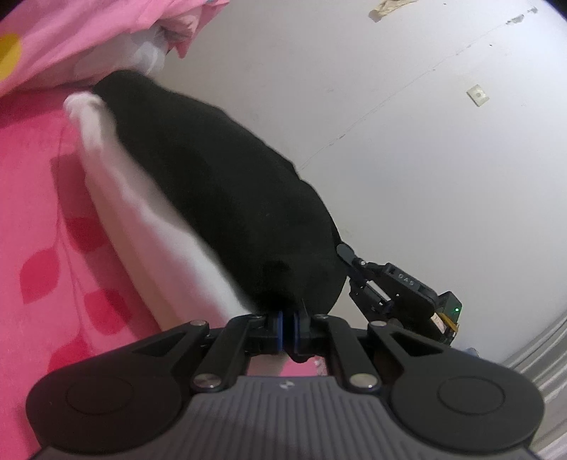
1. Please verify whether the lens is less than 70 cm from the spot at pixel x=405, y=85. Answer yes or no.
No
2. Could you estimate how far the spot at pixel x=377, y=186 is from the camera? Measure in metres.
About 1.087 m
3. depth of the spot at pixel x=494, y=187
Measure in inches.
About 35.5 in
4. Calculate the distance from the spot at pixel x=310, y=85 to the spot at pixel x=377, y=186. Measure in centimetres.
About 57.2 cm
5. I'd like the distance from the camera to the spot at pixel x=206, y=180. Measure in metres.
About 0.131 m
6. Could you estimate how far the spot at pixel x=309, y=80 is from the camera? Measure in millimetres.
About 1083 mm
